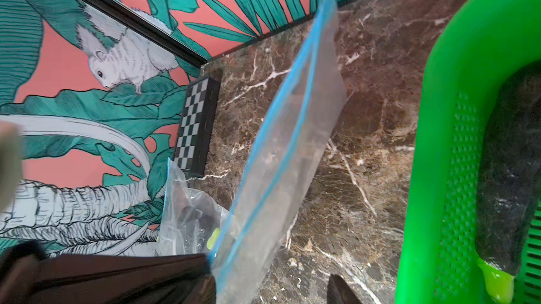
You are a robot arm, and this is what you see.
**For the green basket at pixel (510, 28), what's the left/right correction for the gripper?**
right by 0.16 metres

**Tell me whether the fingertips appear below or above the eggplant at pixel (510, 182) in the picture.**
below

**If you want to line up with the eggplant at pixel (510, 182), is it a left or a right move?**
right

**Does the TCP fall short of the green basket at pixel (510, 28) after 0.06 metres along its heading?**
yes

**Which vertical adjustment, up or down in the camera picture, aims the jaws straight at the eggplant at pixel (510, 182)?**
up

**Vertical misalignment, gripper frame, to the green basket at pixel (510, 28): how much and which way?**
up by 0.10 metres

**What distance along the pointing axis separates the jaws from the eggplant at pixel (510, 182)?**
0.07 metres

